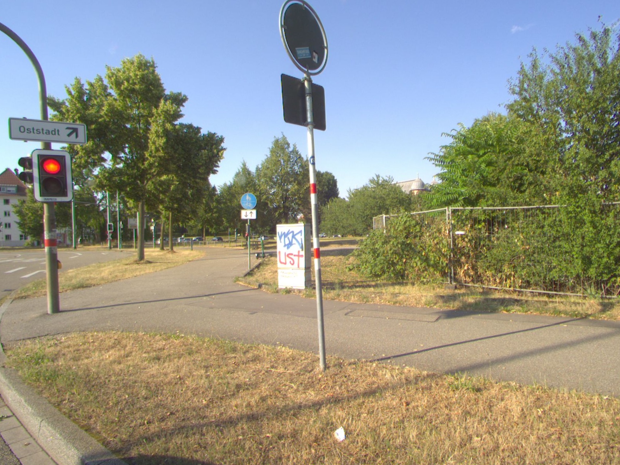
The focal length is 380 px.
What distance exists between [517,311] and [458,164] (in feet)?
20.6

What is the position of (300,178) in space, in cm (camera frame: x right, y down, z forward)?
(-78, -438, 3250)

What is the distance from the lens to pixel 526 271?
8255 millimetres

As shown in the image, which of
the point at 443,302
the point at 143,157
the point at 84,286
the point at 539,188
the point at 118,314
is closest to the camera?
the point at 443,302

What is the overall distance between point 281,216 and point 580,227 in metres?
26.7

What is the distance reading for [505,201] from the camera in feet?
28.0

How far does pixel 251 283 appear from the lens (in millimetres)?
10369

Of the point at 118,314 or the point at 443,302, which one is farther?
the point at 118,314

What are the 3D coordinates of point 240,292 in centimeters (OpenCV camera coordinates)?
(-169, 141, 937)

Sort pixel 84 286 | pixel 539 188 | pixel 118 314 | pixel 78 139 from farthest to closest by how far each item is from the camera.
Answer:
pixel 84 286 → pixel 539 188 → pixel 78 139 → pixel 118 314

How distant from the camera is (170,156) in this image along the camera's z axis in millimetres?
17503

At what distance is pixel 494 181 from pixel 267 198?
22.4 meters

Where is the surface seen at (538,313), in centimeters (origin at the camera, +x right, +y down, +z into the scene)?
(368, 125, 596)

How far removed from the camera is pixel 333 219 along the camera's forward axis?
78.4m

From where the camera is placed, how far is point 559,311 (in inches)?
235

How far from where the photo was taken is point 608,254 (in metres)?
7.11

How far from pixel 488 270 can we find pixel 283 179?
25.3 m

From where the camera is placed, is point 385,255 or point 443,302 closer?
point 443,302

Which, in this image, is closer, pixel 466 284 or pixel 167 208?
pixel 466 284

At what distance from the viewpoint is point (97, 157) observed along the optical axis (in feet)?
54.2

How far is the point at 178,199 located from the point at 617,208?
26.2 metres

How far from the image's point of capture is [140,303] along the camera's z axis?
28.0 feet

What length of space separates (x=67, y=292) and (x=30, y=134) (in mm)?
4727
